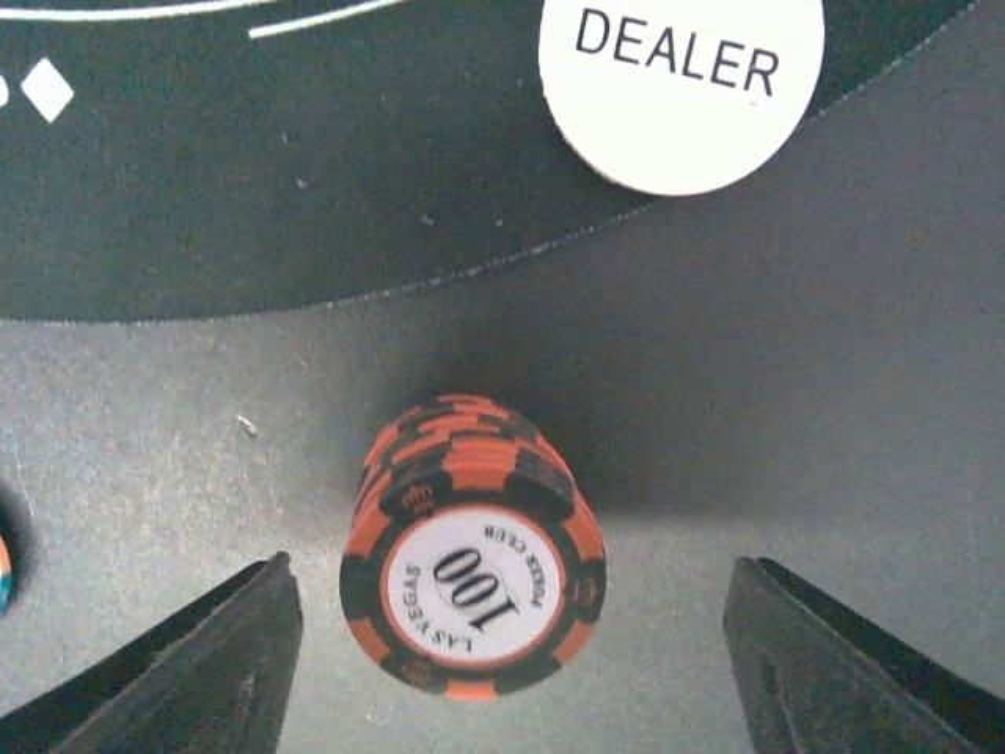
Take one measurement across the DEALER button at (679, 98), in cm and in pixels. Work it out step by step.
Real size ≈ 4.5 cm
Endpoints: (544, 98), (811, 98)
Apparent size = 811 − 544 = 267 px
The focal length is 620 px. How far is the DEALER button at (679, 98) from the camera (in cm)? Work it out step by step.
Distance = focal length × real size / apparent size = 620 × 4.5 / 267 = 10.4 cm
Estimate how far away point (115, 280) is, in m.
0.11
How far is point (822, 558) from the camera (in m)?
0.13
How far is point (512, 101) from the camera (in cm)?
10.5
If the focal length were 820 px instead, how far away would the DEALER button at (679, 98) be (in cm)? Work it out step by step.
Distance = focal length × real size / apparent size = 820 × 4.5 / 267 = 13.8 cm
